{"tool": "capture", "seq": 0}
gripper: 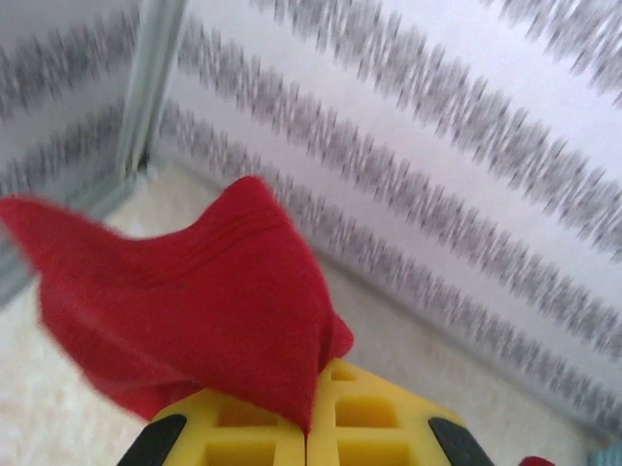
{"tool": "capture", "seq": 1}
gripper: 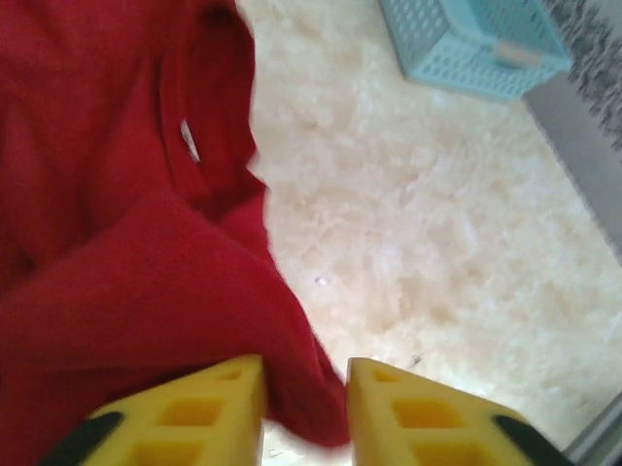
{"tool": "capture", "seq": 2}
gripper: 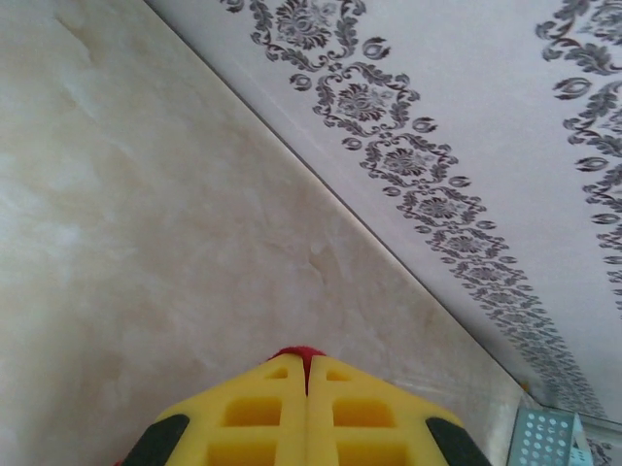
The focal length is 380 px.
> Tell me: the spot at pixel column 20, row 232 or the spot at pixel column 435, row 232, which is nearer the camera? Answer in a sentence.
It's the spot at pixel column 20, row 232.
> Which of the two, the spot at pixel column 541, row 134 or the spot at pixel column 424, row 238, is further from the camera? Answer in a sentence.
The farther one is the spot at pixel column 424, row 238.
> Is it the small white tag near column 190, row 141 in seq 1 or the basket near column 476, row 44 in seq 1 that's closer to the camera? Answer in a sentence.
The nearer one is the small white tag.
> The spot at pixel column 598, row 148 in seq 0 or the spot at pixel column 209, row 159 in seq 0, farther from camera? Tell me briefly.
the spot at pixel column 209, row 159 in seq 0
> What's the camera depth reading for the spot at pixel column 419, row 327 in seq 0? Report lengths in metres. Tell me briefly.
Maybe 0.695 m.
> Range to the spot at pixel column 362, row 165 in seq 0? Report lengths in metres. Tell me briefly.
Somewhere near 0.541 m.
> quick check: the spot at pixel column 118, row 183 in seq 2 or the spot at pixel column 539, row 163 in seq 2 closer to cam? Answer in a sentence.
It looks like the spot at pixel column 118, row 183 in seq 2 is nearer.
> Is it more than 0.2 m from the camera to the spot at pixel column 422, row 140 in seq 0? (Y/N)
Y
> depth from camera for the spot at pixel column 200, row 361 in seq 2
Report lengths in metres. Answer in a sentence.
The depth is 0.232 m.
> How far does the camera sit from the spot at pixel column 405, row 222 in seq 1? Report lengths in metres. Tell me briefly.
Approximately 0.365 m.
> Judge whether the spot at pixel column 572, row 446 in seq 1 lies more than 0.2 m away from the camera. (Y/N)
Y
